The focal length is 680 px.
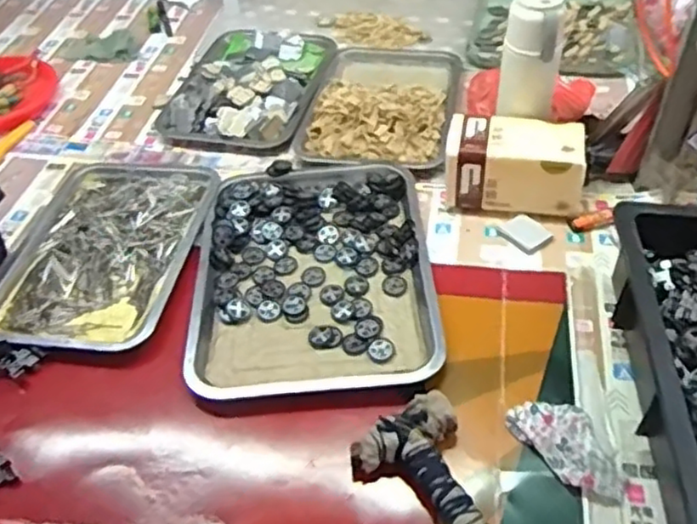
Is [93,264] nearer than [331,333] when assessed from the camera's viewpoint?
No

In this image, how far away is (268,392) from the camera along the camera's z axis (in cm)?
67.4

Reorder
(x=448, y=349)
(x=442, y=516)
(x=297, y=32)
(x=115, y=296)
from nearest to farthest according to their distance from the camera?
(x=442, y=516) < (x=448, y=349) < (x=115, y=296) < (x=297, y=32)

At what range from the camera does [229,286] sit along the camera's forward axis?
0.770 meters

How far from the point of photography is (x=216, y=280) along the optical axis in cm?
77.5

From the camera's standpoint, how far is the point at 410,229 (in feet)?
2.591

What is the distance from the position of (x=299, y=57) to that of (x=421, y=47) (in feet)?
0.667

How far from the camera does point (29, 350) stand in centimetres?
71.5

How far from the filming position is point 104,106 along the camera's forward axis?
1.079m

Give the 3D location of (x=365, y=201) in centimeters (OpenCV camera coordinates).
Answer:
(2.2, -7.6, 85.0)

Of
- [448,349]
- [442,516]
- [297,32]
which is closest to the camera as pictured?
[442,516]

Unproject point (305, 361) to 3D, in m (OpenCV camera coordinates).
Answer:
(-0.044, 0.101, 0.695)

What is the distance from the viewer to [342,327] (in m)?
0.720

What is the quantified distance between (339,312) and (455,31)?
2.137 feet

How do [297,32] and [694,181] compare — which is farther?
[297,32]

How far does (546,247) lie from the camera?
78.4cm

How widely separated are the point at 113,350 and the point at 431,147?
19.01 inches

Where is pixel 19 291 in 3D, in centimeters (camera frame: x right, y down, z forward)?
(-37.9, 3.4, 78.6)

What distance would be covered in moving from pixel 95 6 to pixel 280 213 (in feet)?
2.535

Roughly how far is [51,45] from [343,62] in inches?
21.53

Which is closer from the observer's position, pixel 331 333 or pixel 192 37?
pixel 331 333

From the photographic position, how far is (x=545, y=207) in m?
0.807

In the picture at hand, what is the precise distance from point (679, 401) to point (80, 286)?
630 mm
